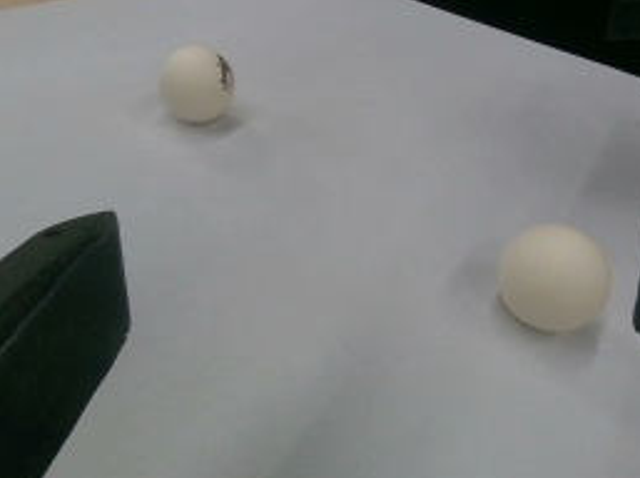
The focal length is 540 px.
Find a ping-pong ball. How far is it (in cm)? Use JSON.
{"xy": [556, 272], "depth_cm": 18.8}
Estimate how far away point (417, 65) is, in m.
0.394
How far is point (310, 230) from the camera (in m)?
0.239
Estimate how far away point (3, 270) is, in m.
0.069
